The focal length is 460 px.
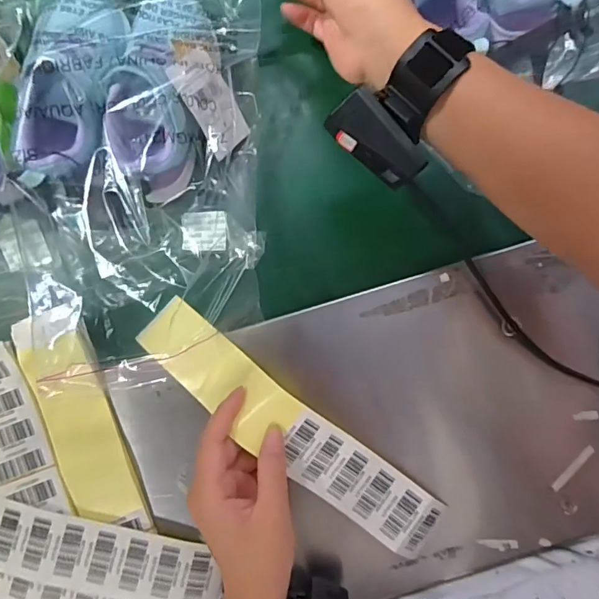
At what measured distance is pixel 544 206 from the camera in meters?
0.288

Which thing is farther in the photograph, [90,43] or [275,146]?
[275,146]

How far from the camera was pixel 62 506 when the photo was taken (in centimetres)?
36.1

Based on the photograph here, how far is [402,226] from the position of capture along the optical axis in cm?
41.4

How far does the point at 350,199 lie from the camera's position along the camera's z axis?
41.7 centimetres

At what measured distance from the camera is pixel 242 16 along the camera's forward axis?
370mm

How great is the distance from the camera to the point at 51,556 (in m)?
0.354

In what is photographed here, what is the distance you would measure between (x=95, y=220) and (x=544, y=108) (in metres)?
0.305

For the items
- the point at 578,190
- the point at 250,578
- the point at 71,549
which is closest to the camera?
the point at 578,190

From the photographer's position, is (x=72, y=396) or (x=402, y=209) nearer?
(x=72, y=396)

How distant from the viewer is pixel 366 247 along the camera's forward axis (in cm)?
41.9

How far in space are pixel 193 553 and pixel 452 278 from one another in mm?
303

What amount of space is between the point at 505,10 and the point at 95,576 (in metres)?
0.561

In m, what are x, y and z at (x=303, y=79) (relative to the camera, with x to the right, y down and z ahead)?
(0.004, -0.202, 0.419)

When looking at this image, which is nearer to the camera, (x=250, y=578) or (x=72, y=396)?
(x=250, y=578)

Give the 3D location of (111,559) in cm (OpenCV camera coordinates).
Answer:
(-14.7, 20.2, 35.8)

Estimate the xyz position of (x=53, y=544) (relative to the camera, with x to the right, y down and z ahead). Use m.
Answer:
(-0.191, 0.189, 0.355)

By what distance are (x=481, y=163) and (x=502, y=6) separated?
180mm

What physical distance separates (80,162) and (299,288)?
0.664 feet

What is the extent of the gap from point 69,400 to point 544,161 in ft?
1.253

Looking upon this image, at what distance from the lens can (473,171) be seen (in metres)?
0.307

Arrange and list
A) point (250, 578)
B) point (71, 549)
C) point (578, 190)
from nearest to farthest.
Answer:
point (578, 190), point (250, 578), point (71, 549)

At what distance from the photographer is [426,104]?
295mm
